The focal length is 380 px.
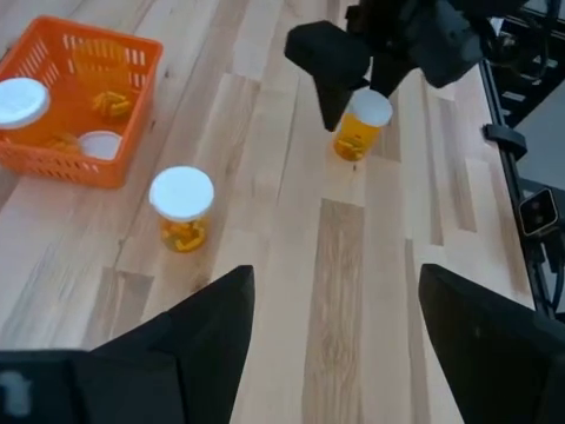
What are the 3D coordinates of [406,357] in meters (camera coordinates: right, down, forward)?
(0.106, 0.124, 0.317)

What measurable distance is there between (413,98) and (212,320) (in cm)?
49.8

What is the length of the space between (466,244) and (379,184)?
4.40 inches

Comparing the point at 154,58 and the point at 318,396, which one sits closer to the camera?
the point at 318,396

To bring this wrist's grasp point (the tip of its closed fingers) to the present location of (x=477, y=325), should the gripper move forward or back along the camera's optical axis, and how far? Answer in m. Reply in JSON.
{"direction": "back", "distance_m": 0.035}

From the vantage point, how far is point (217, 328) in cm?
7.5

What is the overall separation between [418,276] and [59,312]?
30.4 cm

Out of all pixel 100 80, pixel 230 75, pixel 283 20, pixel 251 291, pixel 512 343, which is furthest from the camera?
pixel 283 20

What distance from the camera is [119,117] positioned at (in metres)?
0.383

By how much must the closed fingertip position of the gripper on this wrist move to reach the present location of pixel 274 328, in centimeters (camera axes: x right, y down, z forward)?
(-2.3, 7.4, 20.2)

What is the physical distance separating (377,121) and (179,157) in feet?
0.642

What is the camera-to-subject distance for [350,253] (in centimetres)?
35.9

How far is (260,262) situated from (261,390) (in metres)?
0.104

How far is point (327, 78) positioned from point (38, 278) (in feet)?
0.869

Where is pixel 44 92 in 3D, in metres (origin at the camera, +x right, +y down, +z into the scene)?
(-0.179, -0.090, 0.298)

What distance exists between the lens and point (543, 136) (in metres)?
1.880

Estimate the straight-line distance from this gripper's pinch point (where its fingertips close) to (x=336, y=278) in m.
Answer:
0.240

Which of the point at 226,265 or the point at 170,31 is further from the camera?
the point at 170,31

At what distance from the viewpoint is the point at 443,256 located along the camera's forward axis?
0.379 m

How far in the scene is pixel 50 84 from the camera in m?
0.375

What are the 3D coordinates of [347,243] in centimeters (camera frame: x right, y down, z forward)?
(6.3, 3.0, 36.5)

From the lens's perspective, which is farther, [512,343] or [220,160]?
[220,160]

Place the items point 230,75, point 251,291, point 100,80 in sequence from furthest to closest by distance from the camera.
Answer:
1. point 230,75
2. point 100,80
3. point 251,291

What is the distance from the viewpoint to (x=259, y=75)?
462 millimetres

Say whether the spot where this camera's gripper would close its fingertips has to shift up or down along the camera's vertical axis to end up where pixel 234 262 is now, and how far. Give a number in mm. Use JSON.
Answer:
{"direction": "down", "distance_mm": 23}

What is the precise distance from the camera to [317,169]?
0.405 meters

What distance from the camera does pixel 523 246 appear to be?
402 millimetres
